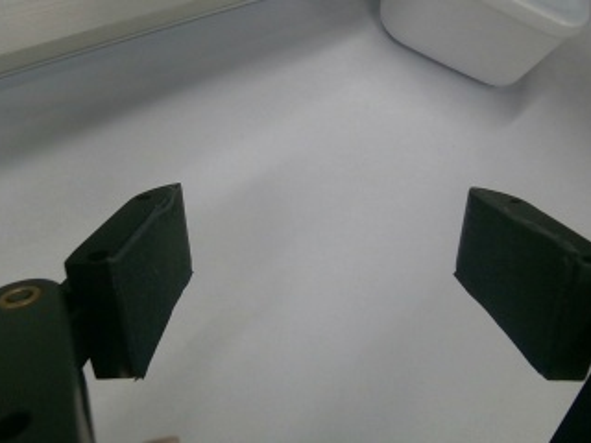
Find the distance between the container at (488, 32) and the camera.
approx. 25.1 cm
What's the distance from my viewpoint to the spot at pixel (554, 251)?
approx. 7.7 cm
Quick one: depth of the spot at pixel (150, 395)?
approx. 15.4 cm
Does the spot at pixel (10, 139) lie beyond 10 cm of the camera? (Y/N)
Y
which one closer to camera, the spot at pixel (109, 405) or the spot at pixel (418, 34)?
the spot at pixel (109, 405)
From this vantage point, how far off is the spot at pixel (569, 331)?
approx. 7.7 cm
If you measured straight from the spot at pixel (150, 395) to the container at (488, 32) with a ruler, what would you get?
approx. 27.5 cm
